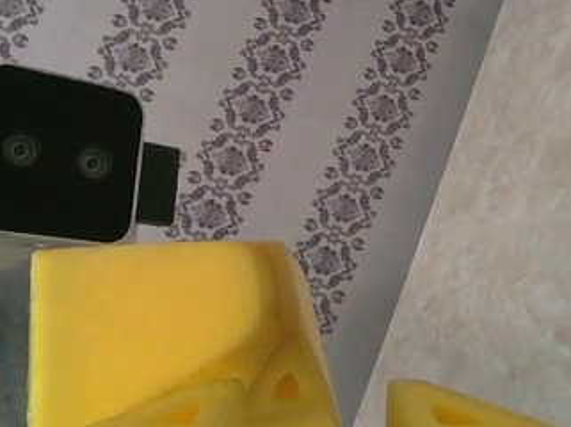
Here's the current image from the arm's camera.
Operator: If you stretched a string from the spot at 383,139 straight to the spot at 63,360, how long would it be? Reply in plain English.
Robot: The 3D distance between the spot at 383,139 and the spot at 63,360 comes to 0.693 metres.
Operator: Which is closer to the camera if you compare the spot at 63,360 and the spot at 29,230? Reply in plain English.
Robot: In the comparison between the spot at 63,360 and the spot at 29,230, the closer to the camera is the spot at 63,360.
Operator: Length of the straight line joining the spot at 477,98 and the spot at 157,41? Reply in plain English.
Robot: The spot at 477,98 and the spot at 157,41 sit about 0.337 metres from each other.
